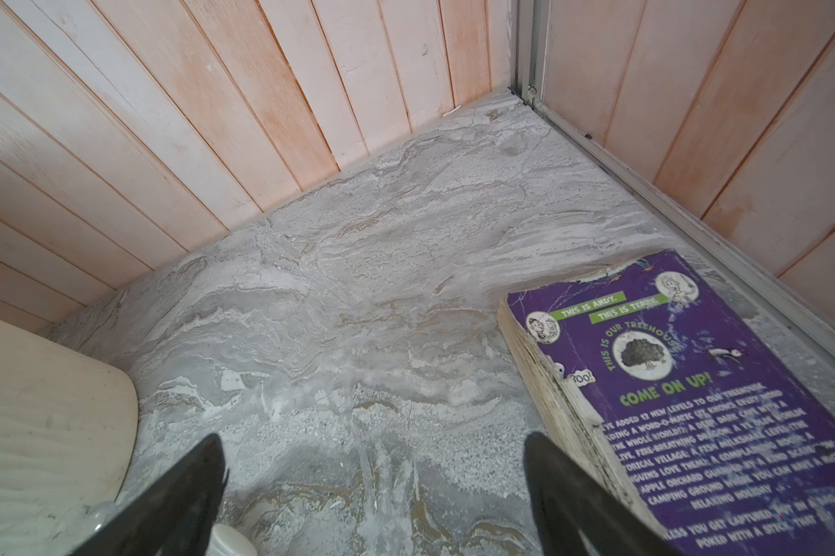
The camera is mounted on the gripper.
How far should the hand move laterally to line up with the purple book near (723, 439) (centimetres)? Use a full sentence.
Answer:
The left-right offset of the purple book near (723, 439) with respect to the end effector is 18.7 cm to the right.
remaining TCP advance to the purple book near (723, 439) (centimetres)? Use a full sentence.
Answer:
Ignoring sideways offset, the purple book near (723, 439) is ahead of the fingertips along the gripper's pointing direction by 4.6 cm.
